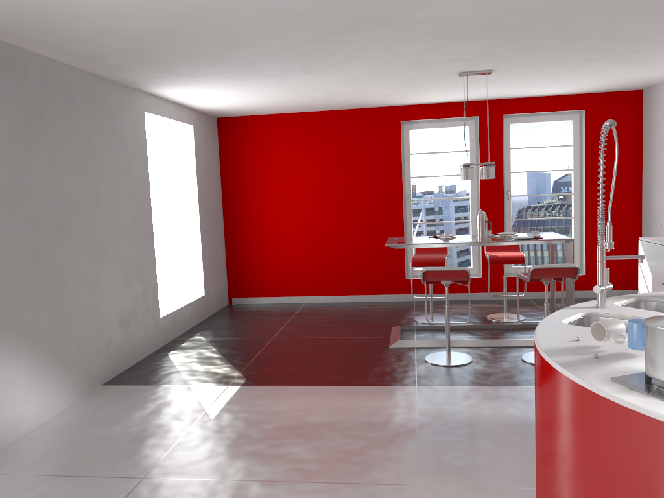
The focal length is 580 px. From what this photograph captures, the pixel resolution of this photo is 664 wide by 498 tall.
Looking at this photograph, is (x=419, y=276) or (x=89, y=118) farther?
(x=419, y=276)

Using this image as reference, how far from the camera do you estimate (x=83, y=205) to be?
4630mm

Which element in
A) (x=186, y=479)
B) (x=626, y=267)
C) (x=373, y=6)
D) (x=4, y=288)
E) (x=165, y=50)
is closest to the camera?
(x=186, y=479)

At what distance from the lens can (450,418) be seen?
3.79 metres

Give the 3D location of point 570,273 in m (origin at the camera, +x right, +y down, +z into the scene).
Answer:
(1.95, 0.20, 4.69)

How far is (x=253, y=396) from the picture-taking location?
4374mm

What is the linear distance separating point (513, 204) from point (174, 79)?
4601mm

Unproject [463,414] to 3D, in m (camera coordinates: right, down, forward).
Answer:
(0.88, 1.11, 3.85)

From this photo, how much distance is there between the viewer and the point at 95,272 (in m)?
4.77

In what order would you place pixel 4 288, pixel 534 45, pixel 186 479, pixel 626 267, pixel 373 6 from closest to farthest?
pixel 186 479
pixel 373 6
pixel 4 288
pixel 534 45
pixel 626 267

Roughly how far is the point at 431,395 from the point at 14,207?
3174mm

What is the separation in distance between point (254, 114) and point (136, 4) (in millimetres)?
4576

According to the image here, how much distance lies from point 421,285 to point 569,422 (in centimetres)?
581

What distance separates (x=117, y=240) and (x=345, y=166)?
137 inches

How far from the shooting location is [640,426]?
1633mm

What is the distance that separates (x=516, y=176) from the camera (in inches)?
297

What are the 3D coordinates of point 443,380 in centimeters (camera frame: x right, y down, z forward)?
(88, 104, 454)

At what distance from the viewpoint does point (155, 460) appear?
3.38 m

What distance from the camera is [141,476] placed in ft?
10.4

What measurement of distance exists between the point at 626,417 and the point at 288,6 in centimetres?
276

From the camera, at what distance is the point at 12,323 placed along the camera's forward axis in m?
3.77

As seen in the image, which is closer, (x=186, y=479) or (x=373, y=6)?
(x=186, y=479)
